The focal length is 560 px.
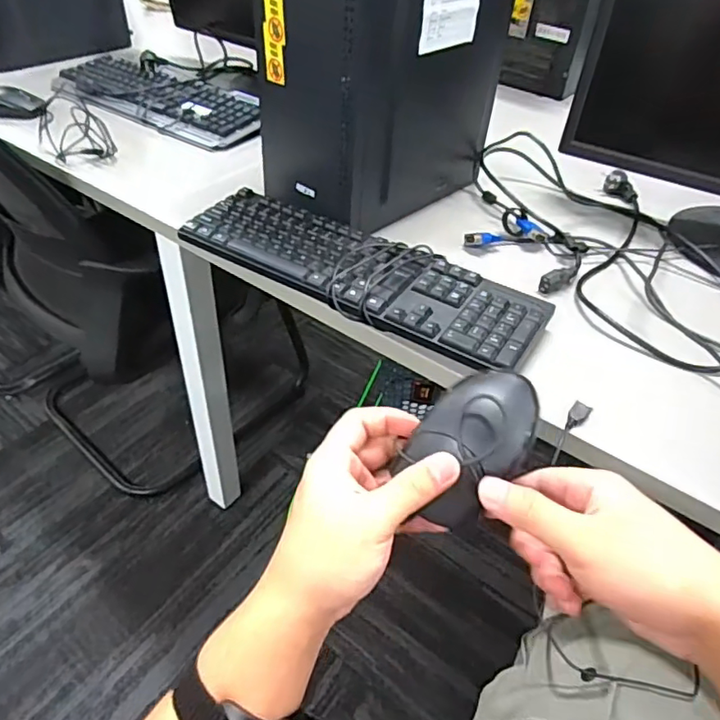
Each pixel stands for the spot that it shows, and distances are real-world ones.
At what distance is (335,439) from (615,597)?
0.173 metres

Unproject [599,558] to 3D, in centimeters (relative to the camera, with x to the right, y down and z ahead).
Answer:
(11.8, 9.8, 27.8)

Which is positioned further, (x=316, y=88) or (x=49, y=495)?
(x=49, y=495)

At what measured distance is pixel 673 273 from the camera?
714 mm

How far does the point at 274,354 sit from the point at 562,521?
1.367 metres

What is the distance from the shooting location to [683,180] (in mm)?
757

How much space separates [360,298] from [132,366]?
24.17 inches

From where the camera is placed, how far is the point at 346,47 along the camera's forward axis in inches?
22.40

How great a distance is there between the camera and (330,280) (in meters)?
0.606

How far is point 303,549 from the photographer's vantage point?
320mm

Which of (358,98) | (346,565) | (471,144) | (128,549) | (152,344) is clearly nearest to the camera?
(346,565)

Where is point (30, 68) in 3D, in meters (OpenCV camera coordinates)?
(-0.659, -0.584, 1.130)

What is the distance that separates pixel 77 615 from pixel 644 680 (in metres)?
1.007

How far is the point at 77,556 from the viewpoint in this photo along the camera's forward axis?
116.8 cm

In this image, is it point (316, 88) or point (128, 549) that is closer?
point (316, 88)

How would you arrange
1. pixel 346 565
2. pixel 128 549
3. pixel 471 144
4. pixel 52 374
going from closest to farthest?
1. pixel 346 565
2. pixel 471 144
3. pixel 128 549
4. pixel 52 374

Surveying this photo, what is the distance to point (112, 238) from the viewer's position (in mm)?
896

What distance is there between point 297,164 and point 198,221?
5.65 inches

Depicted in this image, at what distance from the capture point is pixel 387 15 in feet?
1.818

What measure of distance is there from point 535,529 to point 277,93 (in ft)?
1.931

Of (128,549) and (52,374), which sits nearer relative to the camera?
(128,549)

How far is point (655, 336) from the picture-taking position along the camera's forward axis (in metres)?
0.598

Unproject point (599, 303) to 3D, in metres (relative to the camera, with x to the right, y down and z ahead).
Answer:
(0.275, -0.066, 0.650)
